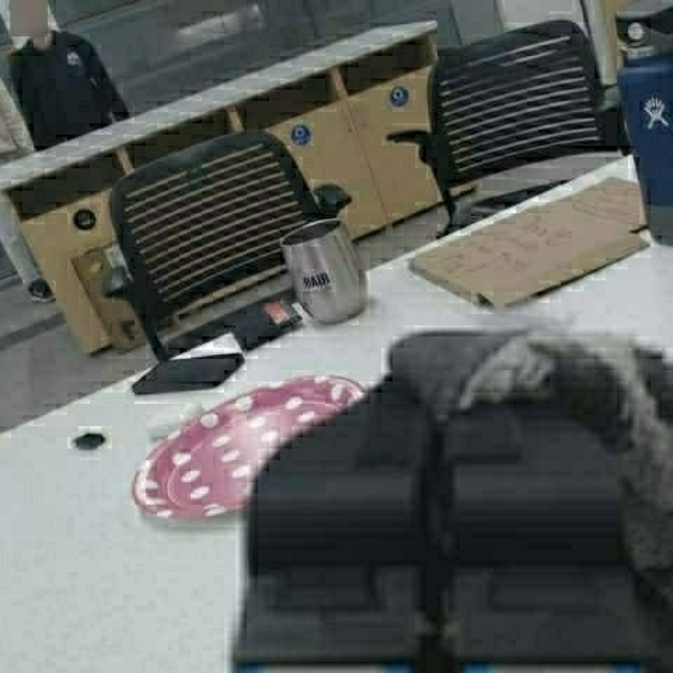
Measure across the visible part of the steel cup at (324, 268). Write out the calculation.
True size ≈ 11.5 cm
Opposite edges: (310, 224), (342, 321)
Size in pixels = √((342 - 310)² + (321 - 224)²) = 102 px
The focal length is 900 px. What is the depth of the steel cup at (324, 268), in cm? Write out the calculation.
Distance = focal length × true size / size in pixels = 900 × 11.5 / 102 = 101.5 cm
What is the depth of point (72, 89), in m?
4.092
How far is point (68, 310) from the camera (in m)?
3.657
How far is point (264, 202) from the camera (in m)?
1.834
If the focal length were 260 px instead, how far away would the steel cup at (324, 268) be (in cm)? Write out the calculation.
Distance = focal length × true size / size in pixels = 260 × 11.5 / 102 = 29.3 cm
